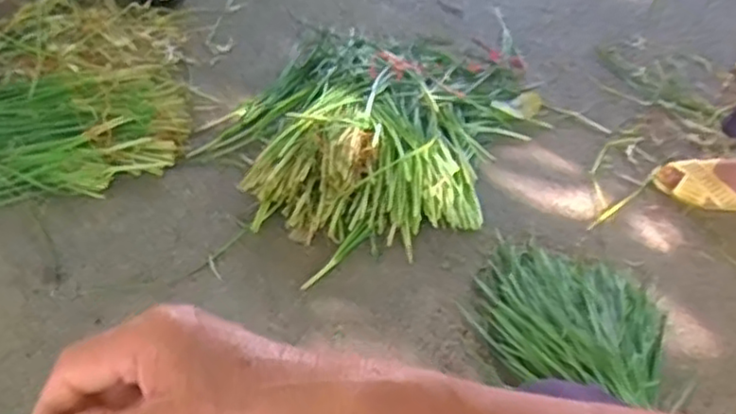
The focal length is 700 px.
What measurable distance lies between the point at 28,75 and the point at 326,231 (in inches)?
25.50

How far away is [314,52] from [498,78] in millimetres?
372

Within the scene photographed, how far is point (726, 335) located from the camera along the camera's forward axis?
1.02m

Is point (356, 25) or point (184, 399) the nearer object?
point (184, 399)

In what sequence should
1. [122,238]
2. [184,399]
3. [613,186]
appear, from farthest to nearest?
[613,186], [122,238], [184,399]

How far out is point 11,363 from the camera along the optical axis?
92.0 cm

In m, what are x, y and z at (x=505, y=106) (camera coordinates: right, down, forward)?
(0.267, -0.195, 1.358)

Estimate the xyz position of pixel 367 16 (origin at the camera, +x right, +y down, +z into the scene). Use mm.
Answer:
(-1, -417, 1533)

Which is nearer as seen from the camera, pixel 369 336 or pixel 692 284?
pixel 369 336

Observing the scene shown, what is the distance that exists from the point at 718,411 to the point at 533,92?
0.67 meters

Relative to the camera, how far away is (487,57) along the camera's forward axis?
4.784 ft

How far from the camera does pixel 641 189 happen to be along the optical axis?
122.4 cm

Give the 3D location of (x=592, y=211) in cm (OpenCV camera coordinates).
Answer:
(37.8, 0.7, 118.0)

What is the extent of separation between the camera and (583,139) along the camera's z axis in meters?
1.30

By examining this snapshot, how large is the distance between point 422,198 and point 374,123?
0.15m

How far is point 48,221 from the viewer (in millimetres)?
1055

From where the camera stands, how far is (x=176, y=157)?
1.19m

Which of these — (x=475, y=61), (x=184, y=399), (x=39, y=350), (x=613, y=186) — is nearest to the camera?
(x=184, y=399)

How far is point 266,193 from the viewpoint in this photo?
42.62 inches

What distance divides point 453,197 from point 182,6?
30.72 inches

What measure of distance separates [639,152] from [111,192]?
92.8 centimetres

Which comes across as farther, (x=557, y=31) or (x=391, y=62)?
(x=557, y=31)

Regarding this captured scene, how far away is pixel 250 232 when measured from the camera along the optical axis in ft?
3.52
